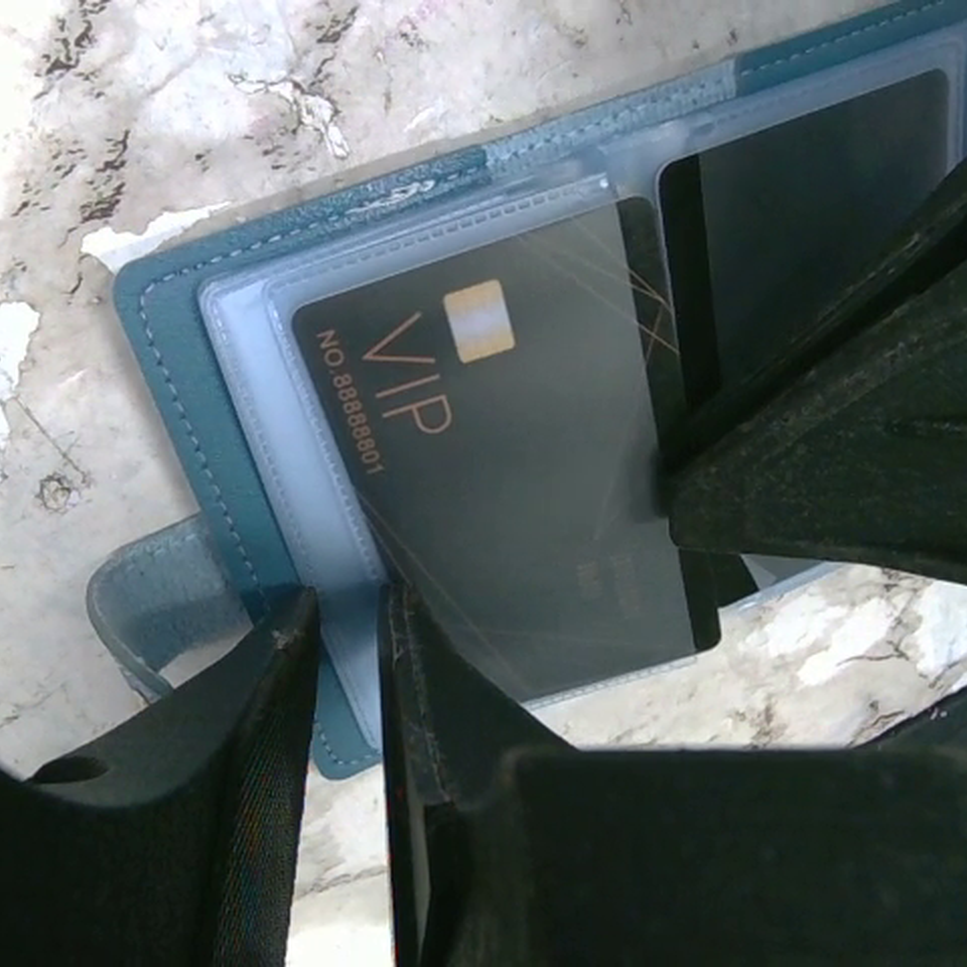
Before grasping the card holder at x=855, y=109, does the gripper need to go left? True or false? False
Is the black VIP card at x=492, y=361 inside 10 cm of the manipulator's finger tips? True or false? True
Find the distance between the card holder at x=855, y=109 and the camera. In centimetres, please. 14.0 cm
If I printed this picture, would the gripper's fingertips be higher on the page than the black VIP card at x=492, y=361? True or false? False
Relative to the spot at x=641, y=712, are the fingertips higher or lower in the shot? Higher
